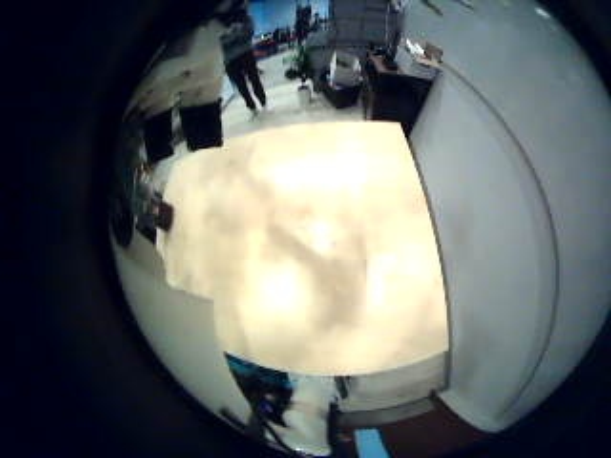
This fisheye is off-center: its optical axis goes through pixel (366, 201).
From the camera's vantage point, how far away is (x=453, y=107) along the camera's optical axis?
2.338 ft

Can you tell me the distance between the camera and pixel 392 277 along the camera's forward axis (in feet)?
1.014

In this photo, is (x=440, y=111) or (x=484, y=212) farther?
(x=440, y=111)

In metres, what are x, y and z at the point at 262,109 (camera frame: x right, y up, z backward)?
(-1.457, 1.282, -1.474)

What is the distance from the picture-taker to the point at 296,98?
160.2 cm

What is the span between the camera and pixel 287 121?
141.4cm

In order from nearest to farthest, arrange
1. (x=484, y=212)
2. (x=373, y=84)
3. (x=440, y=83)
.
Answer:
(x=484, y=212) < (x=440, y=83) < (x=373, y=84)

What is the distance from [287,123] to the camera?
1403 mm

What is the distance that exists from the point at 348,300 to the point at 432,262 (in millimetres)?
226

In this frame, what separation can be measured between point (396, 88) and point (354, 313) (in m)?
1.274

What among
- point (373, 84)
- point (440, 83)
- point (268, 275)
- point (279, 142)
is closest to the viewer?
point (268, 275)

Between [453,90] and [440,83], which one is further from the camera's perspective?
[440,83]

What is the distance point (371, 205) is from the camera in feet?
1.209

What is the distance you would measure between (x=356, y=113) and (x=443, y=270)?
6.003ft

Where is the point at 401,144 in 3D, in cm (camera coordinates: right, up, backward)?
(11.9, 19.8, -46.2)

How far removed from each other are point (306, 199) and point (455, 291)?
1023mm

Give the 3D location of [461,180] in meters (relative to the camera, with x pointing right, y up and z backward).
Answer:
(0.553, 0.126, -0.745)

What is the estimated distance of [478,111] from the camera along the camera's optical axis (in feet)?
1.772

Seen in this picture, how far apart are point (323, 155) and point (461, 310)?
1.143 m

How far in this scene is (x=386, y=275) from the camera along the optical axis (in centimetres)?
30.9

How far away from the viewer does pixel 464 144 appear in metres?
0.683

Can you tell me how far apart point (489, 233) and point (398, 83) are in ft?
3.679
